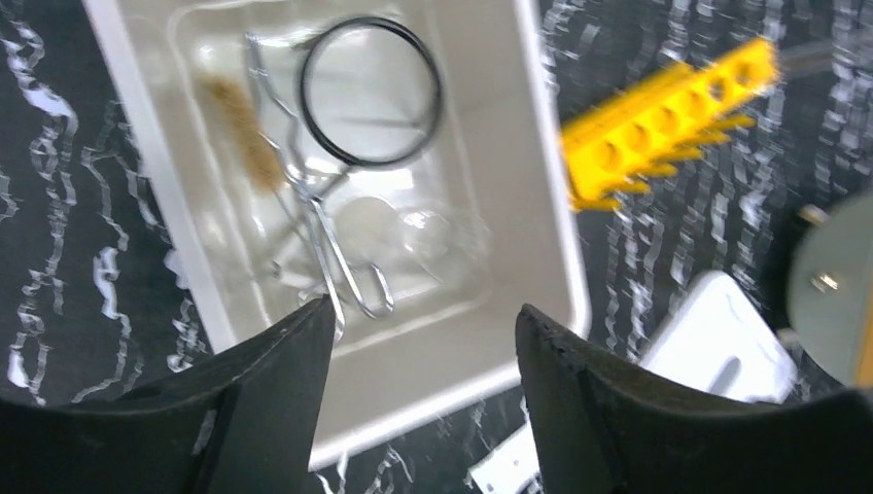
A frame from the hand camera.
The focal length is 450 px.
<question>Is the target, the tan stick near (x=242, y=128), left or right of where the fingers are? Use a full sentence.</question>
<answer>To reach the tan stick near (x=242, y=128), the hand has to go left.</answer>
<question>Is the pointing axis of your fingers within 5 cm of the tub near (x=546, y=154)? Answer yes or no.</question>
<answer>No.</answer>
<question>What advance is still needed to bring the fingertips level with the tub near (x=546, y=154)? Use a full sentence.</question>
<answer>Projected onto the approach axis, the distance from the fingertips to the tub near (x=546, y=154) comes to 13.0 cm.</answer>
